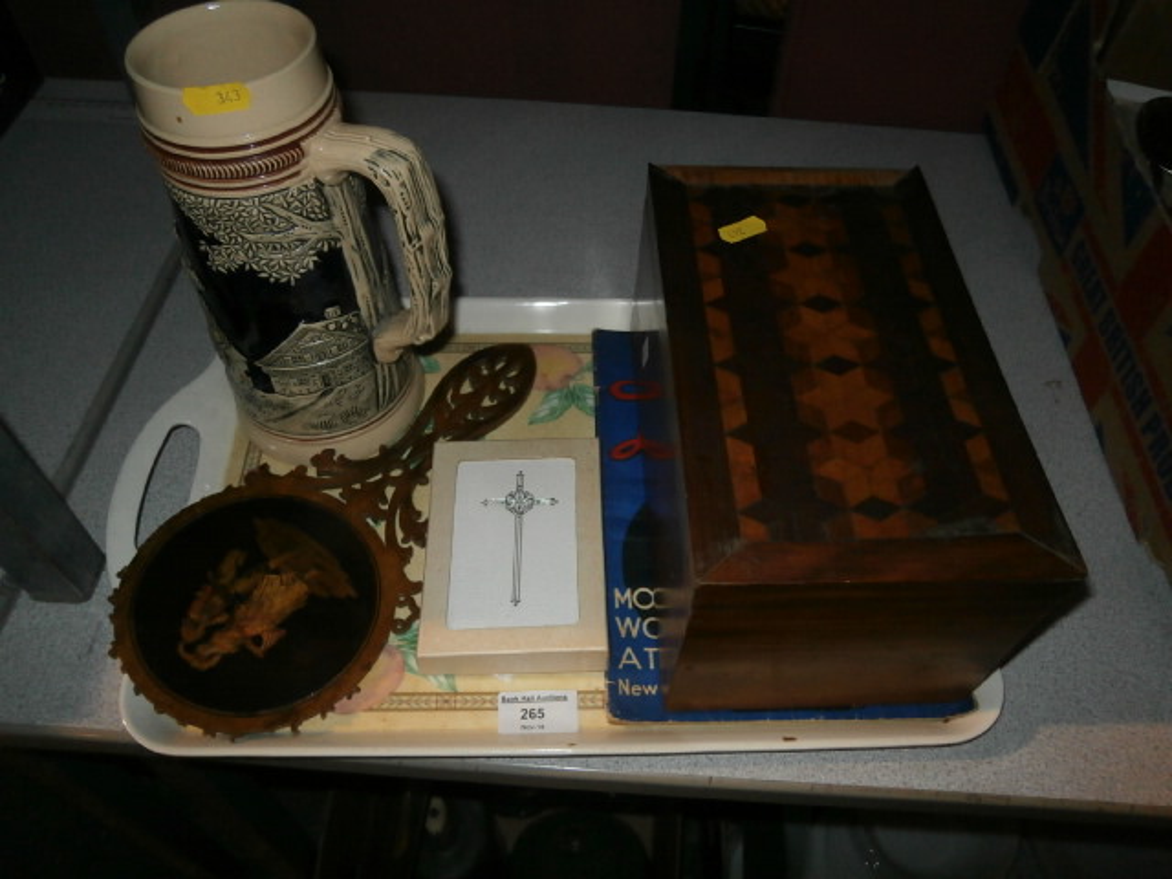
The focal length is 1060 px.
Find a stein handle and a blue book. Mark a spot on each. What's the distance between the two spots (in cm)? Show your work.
Stein handle: pixel (409, 222), depth ≈ 43.6 cm
Blue book: pixel (638, 546), depth ≈ 51.7 cm
Difference in the image plane ≈ 17.2 cm
Depth difference = 51.7 - 43.6 = 8.1 cm
Distance = √(difference in the image plane² + depth difference²) = √(17.2² + 8.1²) = 19.0 cm
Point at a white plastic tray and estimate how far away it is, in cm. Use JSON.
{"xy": [466, 709], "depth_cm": 47.7}
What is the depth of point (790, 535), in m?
0.39
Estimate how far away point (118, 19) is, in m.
0.66
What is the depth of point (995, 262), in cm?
71.8
